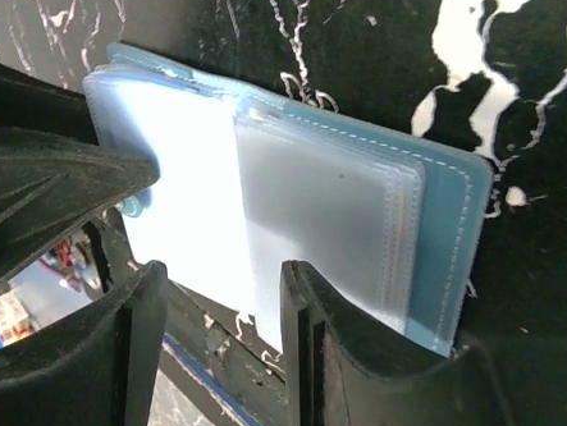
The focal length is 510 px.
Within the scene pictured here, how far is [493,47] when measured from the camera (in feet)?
0.333

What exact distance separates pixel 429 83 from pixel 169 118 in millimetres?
93

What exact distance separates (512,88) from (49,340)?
0.099 metres

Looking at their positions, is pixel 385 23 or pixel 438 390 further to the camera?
pixel 385 23

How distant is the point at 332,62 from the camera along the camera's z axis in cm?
13.0

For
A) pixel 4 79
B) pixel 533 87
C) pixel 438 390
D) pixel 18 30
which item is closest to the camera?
pixel 438 390

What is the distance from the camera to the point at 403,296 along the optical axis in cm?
14.5

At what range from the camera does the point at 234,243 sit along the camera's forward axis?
18.8cm

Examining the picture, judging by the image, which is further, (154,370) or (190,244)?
(190,244)

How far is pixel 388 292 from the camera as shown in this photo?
147mm

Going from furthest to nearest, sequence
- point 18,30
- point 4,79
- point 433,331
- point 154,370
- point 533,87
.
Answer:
point 18,30 → point 4,79 → point 433,331 → point 154,370 → point 533,87

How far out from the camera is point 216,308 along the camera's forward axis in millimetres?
254

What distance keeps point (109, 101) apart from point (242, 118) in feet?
0.193

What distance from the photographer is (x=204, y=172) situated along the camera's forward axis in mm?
179

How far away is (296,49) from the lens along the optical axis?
136 mm

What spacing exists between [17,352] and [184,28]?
0.401ft

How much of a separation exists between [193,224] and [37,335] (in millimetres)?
115

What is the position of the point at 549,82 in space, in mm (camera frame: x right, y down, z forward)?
(50, -25, 98)

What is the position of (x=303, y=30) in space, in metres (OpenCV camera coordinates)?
(0.005, -0.048, 0.131)

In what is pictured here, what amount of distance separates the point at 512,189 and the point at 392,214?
3.0 centimetres

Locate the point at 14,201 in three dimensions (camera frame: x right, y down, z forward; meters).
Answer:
(-0.093, -0.004, 0.168)

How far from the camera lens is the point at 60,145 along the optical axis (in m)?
0.167

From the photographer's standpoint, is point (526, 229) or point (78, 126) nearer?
point (526, 229)
